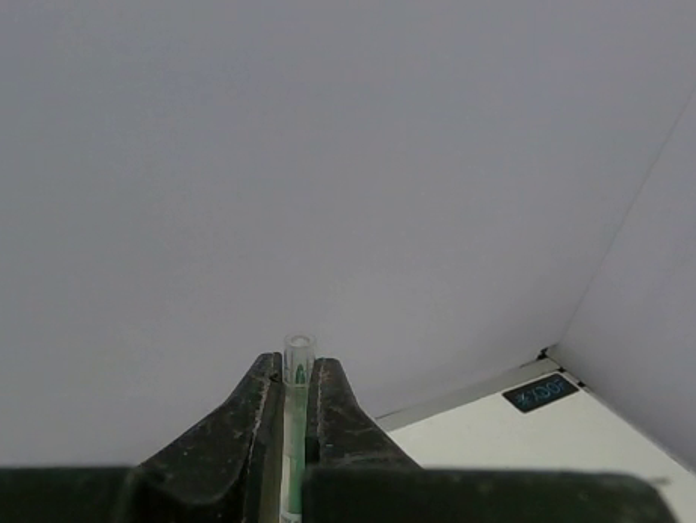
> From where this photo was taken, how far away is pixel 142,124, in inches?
12.4 in
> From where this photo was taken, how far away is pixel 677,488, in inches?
22.6 in
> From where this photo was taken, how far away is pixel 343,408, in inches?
4.1 in
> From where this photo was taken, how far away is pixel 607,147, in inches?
23.6 in
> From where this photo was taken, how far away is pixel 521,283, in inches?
25.3 in
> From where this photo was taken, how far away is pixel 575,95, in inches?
20.7 in
